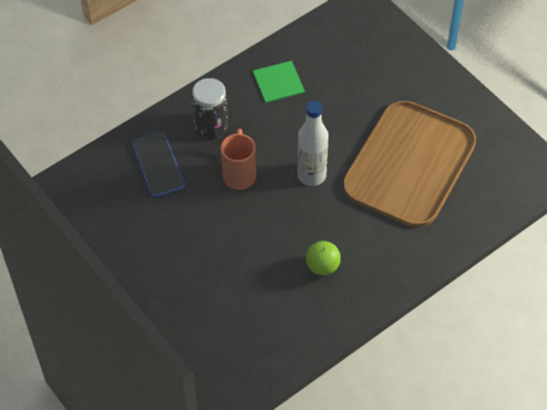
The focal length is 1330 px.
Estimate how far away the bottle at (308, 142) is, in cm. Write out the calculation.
True span ≈ 5.8 cm
Edges: (298, 142), (327, 144)
Span in pixels = √((327 − 298)² + (144 − 142)²) = 29 px
Distance = focal length × true span / span in pixels = 1330 × 5.8 / 29 = 266.0 cm
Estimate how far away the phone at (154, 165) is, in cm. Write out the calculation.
True span ≈ 7.4 cm
Edges: (142, 170), (174, 158)
Span in pixels = √((174 − 142)² + (170 − 158)²) = 34 px
Distance = focal length × true span / span in pixels = 1330 × 7.4 / 34 = 289.5 cm
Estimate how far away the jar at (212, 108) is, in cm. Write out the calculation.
True span ≈ 6.9 cm
Edges: (193, 109), (226, 108)
Span in pixels = √((226 − 193)² + (109 − 108)²) = 33 px
Distance = focal length × true span / span in pixels = 1330 × 6.9 / 33 = 278.1 cm
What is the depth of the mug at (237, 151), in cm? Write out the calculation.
True span ≈ 12.4 cm
Edges: (237, 129), (239, 189)
Span in pixels = √((239 − 237)² + (189 − 129)²) = 60 px
Distance = focal length × true span / span in pixels = 1330 × 12.4 / 60 = 274.9 cm
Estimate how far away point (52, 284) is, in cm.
263.1
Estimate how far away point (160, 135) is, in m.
2.833
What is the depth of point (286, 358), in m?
2.552
